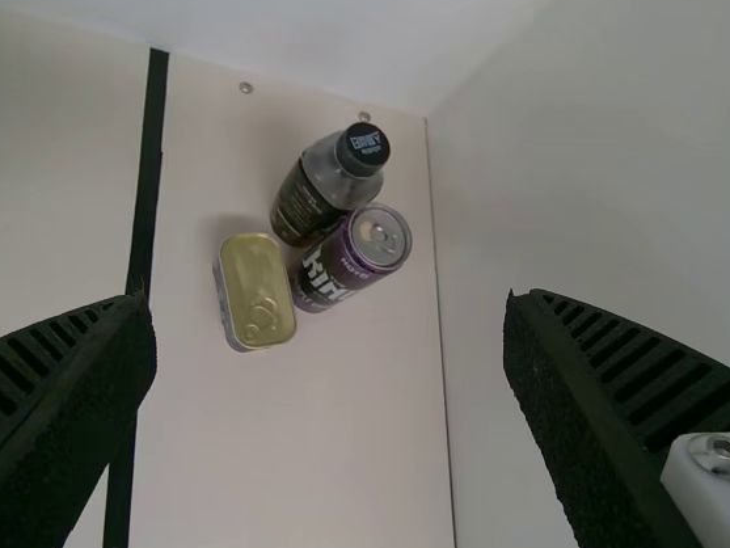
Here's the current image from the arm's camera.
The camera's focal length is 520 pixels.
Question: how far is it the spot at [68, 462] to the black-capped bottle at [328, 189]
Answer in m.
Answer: 0.351 m

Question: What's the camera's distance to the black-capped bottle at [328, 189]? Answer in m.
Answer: 0.415 m

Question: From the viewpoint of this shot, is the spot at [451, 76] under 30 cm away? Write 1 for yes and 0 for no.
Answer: 0

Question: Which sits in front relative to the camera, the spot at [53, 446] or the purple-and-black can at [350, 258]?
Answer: the spot at [53, 446]

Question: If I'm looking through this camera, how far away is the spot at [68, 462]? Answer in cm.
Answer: 7.8 cm

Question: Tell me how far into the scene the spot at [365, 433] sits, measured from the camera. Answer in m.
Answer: 0.501 m

